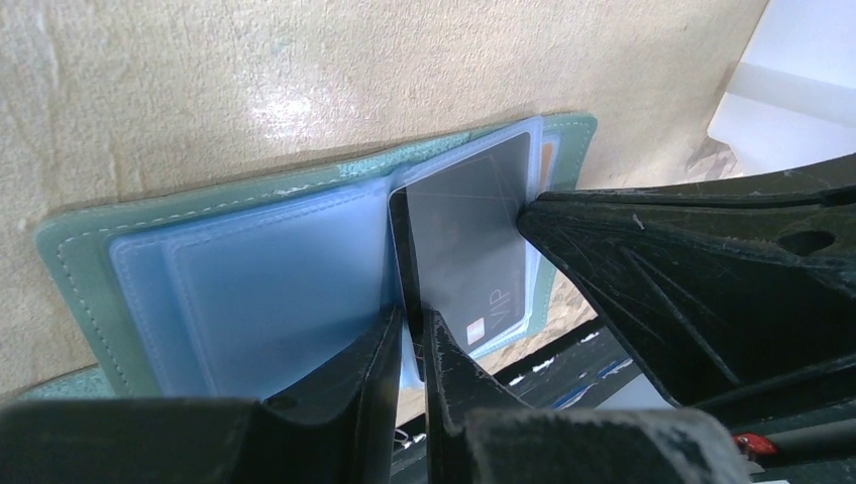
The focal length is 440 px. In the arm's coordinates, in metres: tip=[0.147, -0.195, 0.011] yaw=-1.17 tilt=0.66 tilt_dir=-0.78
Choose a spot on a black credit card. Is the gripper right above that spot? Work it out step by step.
Black credit card: at (455, 209)
Going straight down, the gripper lands at: (401, 306)
Error right in the picture ≈ 0.020 m
Error up in the picture ≈ 0.035 m
Picture right, in the arm's axes = (cos(yaw), sin(yaw)) = (cos(-1.17), sin(-1.17)) = (0.390, -0.921)
Picture up, in the arm's axes = (-sin(yaw), cos(yaw)) = (0.921, 0.390)
Move = error right · picture right + error up · picture up = 0.020 · (0.390, -0.921) + 0.035 · (0.921, 0.390) = (0.040, -0.005) m
New position = tip + move = (0.147, -0.195) + (0.040, -0.005) = (0.187, -0.200) m
Distance to move = √(0.040² + (-0.005)²) = 0.040 m
Lined up (within 0.02 m)? 0.040 ≥ 0.02, so no
